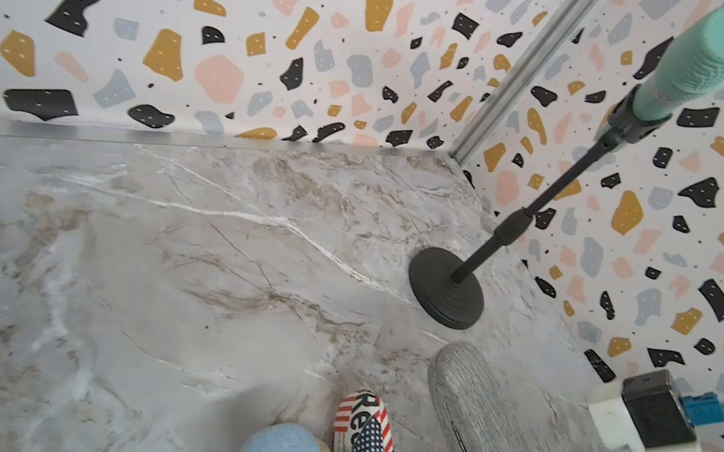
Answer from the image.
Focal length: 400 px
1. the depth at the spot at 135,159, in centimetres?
42.3
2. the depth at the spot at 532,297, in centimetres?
63.3
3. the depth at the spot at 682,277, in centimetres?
56.5
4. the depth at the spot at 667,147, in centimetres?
57.5
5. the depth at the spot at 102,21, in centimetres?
38.1
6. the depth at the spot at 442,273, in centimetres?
53.4
